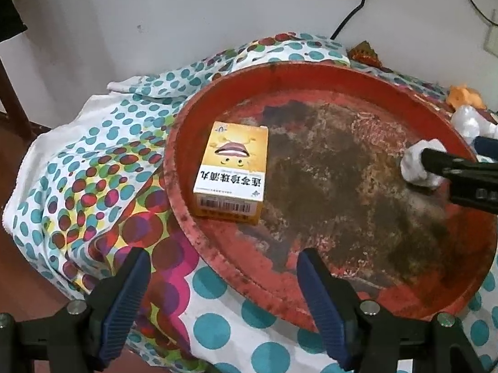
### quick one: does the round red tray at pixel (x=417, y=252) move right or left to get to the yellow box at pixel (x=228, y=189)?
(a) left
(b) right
(a) left

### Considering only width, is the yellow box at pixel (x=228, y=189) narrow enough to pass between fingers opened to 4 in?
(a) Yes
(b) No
(a) Yes

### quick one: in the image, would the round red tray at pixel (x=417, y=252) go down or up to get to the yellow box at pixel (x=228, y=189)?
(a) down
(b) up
(b) up

